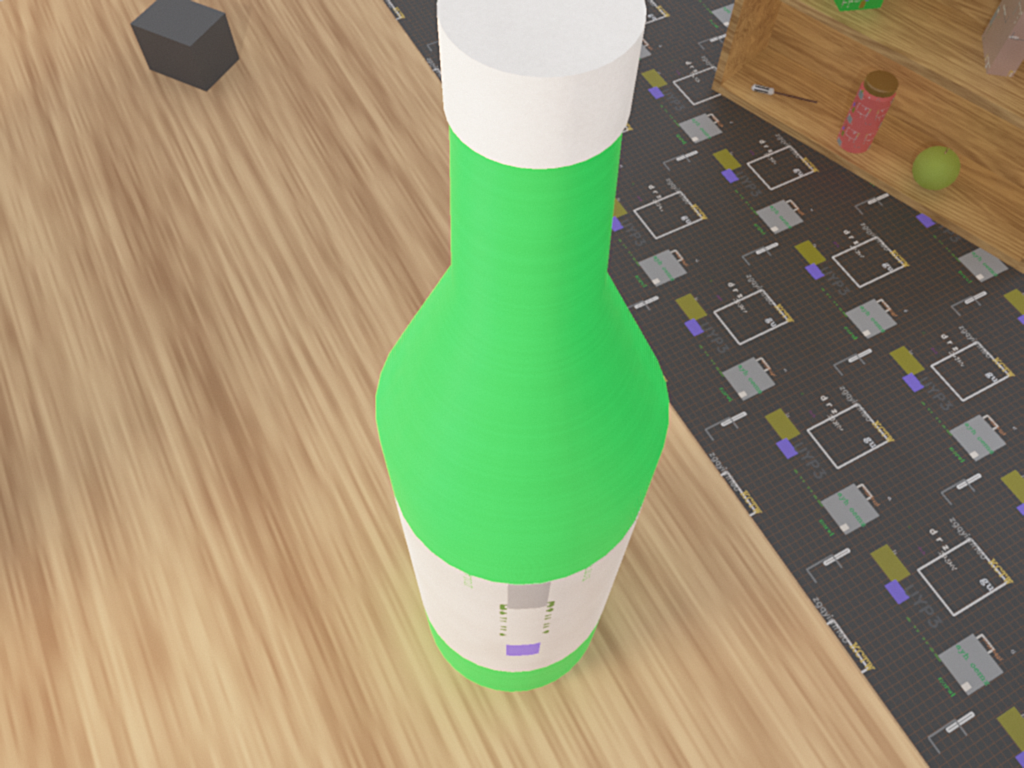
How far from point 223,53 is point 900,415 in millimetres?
1137

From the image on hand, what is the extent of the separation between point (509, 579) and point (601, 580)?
0.142ft

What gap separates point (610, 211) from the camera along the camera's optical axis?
15.2 centimetres

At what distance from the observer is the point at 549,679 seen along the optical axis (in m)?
0.358

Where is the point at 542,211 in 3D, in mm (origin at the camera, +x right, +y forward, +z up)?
(5, 139, 28)

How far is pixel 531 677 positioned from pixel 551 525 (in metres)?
0.164

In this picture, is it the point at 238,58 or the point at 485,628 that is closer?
the point at 485,628

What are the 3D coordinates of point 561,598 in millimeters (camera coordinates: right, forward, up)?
(15, 253, -63)

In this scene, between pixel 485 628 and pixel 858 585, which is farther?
pixel 858 585

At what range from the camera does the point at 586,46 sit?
119mm

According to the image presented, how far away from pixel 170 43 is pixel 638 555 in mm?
412

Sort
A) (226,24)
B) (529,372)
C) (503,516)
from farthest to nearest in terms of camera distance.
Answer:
(226,24) → (503,516) → (529,372)

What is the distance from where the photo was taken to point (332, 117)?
536 mm

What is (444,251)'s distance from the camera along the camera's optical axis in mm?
483

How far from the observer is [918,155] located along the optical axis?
1.524m

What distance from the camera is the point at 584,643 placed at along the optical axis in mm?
342

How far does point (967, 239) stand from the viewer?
4.940 ft
